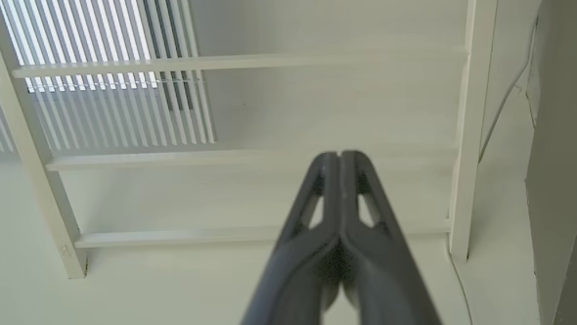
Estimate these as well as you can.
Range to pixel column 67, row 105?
108 cm.
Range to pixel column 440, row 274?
102 cm.
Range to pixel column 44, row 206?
109 cm.
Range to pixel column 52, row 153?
114 cm.
